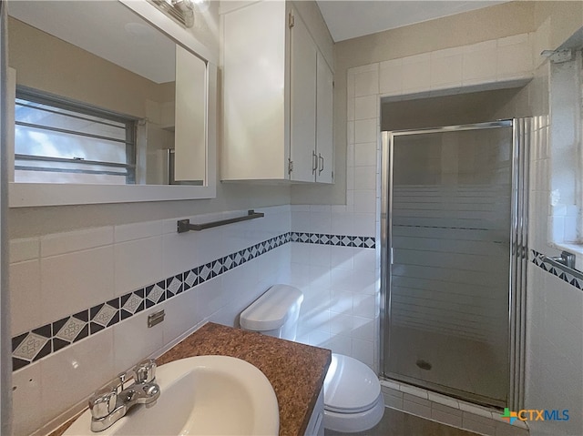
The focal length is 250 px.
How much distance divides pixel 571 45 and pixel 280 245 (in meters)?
1.76

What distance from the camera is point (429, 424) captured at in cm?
154

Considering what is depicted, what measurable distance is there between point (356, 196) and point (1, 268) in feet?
5.56

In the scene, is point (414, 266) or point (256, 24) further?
point (414, 266)

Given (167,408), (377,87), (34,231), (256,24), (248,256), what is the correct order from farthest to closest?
(377,87) > (248,256) > (256,24) > (167,408) > (34,231)

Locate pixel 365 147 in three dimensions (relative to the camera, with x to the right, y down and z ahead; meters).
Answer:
(0.51, -0.49, 1.73)

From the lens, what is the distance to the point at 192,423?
2.35ft

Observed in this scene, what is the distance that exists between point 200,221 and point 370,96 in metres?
1.42

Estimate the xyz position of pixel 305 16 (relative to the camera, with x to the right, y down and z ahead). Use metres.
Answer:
(0.07, -0.97, 1.20)

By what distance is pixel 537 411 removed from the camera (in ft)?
4.37

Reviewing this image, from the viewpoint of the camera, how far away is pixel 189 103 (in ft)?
3.19

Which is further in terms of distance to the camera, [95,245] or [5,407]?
[95,245]

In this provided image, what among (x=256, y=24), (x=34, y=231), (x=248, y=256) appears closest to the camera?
(x=34, y=231)

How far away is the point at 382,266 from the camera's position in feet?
5.91

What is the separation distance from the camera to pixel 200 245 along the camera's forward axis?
1.04 metres

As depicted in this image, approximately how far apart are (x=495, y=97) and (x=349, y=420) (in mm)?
2531

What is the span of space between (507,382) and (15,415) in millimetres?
2298

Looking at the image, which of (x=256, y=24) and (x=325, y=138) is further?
(x=325, y=138)

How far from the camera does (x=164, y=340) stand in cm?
88

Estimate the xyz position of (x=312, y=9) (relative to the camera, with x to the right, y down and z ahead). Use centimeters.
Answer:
(11, -110, 132)

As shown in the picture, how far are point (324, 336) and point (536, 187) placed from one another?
5.30 ft

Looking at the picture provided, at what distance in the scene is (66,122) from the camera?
64cm

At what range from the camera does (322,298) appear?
190 centimetres
